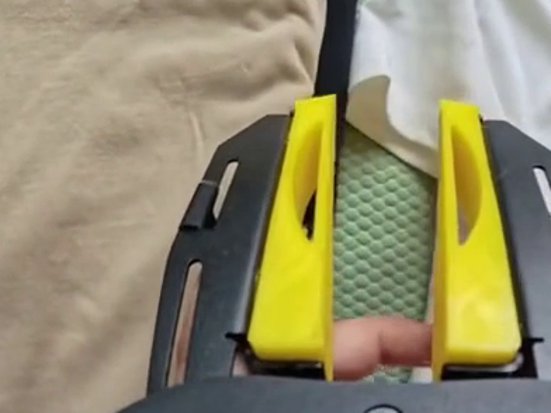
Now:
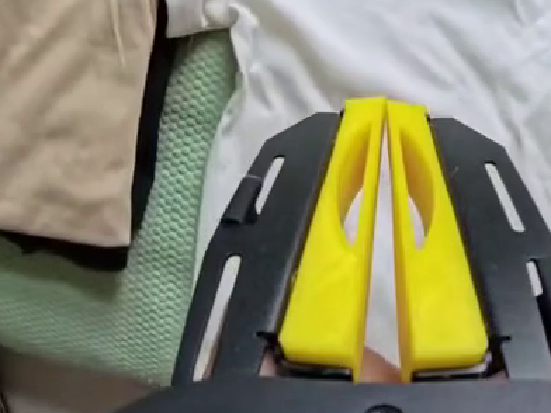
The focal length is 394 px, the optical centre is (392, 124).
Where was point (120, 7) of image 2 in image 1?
hidden
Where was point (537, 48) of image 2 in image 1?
out of view
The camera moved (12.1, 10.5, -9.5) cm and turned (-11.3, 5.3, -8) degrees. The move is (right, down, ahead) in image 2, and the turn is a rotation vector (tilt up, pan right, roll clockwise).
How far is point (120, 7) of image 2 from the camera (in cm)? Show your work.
Same point in image 1: hidden, so can't triangulate
Estimated depth ~ 24.7 cm
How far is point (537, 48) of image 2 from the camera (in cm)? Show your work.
Same point in image 1: out of view, so can't triangulate
Estimated depth ~ 42.7 cm
